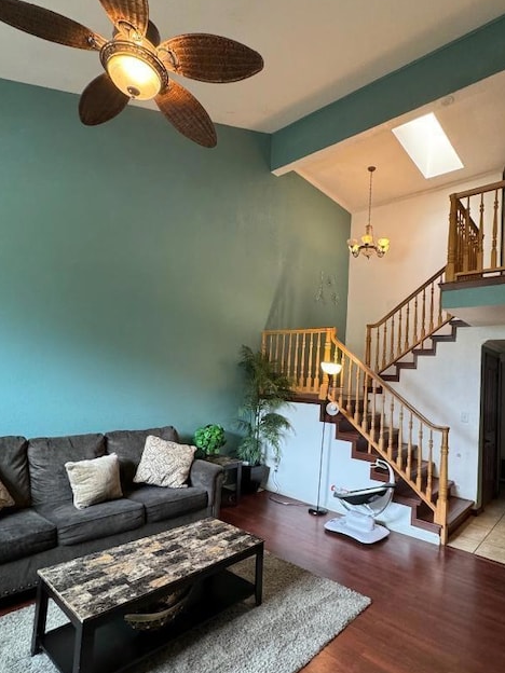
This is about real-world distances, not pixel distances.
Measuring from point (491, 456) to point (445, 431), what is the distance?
180 cm

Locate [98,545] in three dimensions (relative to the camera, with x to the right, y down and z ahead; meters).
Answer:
(-1.14, 1.59, 2.78)

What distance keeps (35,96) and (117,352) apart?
7.72 ft

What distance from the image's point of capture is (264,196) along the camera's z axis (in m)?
5.63

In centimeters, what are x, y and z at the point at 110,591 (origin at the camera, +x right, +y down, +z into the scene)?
(-68, 124, 176)

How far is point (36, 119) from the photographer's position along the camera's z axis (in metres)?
3.61

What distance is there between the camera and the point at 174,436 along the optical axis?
13.3 ft

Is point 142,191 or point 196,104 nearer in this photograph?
point 196,104

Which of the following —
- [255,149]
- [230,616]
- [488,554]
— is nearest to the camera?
[230,616]

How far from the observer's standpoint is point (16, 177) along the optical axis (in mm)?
3499

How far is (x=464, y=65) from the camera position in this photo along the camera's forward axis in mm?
3345

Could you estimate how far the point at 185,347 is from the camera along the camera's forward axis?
4.59 m

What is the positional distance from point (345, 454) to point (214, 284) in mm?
2715

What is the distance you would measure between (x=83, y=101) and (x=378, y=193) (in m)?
5.52

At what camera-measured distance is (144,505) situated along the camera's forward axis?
3.04 m

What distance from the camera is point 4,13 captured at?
1917 mm

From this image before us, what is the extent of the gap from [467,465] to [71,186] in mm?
5201

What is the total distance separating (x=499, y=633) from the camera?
2.04 m

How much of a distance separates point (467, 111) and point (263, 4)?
9.26 feet

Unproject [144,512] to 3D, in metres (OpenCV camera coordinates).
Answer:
(-0.87, 1.47, 3.02)

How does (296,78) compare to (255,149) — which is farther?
(255,149)

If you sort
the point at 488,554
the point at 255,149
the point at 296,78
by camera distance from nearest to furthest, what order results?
the point at 488,554
the point at 296,78
the point at 255,149
